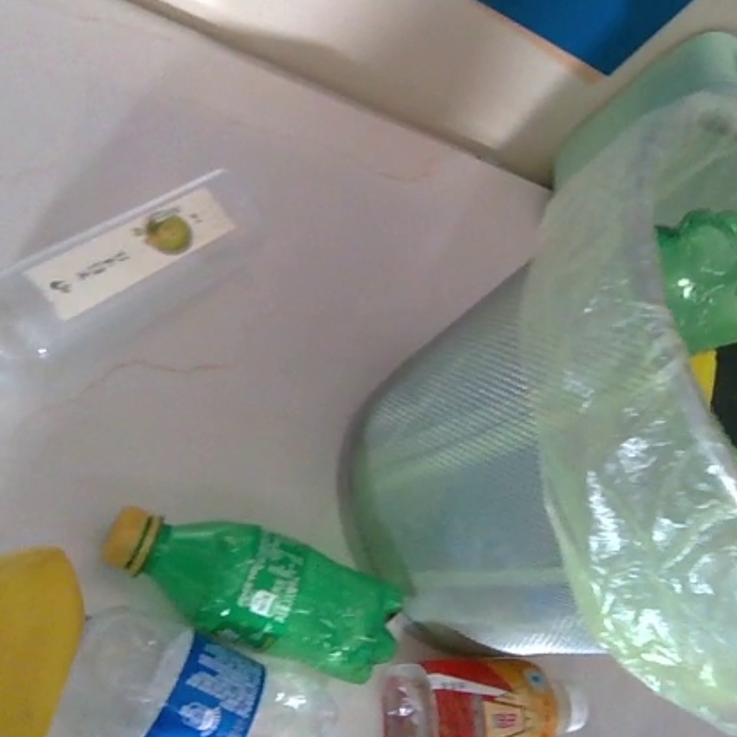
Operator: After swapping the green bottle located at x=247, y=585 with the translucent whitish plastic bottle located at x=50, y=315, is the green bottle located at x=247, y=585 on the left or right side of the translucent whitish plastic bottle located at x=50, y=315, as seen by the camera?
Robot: Left
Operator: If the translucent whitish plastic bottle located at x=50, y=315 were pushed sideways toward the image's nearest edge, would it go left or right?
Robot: Left
